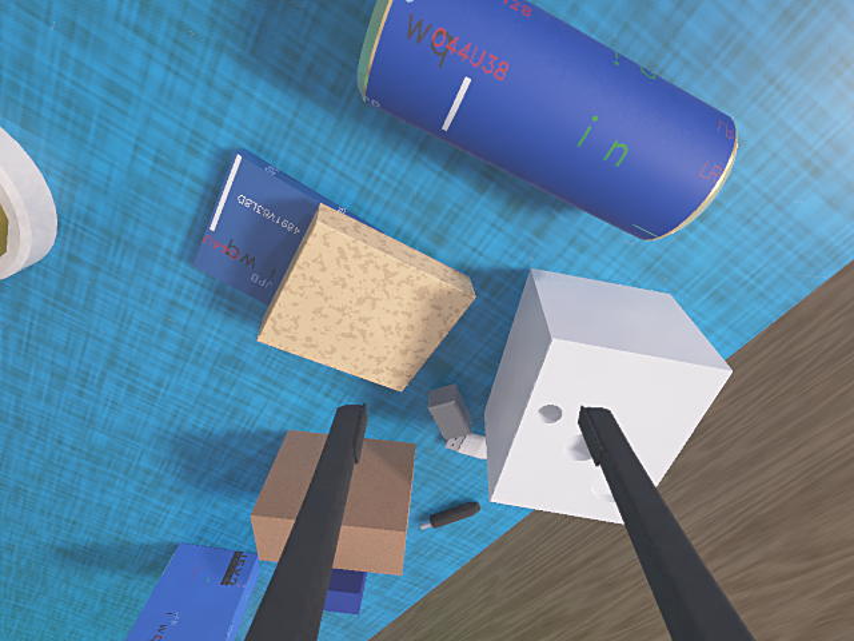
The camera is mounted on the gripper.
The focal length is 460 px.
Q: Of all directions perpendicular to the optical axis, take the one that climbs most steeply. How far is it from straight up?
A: around 58°
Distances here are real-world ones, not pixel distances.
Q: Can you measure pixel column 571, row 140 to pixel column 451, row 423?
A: around 174 mm
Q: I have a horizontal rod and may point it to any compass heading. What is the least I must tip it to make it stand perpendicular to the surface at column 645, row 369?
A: around 90°
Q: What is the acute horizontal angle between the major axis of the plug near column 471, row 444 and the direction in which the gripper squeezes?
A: around 18°
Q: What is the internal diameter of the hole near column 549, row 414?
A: around 11 mm
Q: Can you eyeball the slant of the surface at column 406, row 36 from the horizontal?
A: around 2°
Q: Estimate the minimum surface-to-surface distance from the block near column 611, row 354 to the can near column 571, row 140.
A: around 35 mm
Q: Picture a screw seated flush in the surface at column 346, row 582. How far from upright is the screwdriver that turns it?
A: around 78°
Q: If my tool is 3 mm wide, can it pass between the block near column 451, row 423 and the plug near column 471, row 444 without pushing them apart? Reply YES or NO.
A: YES
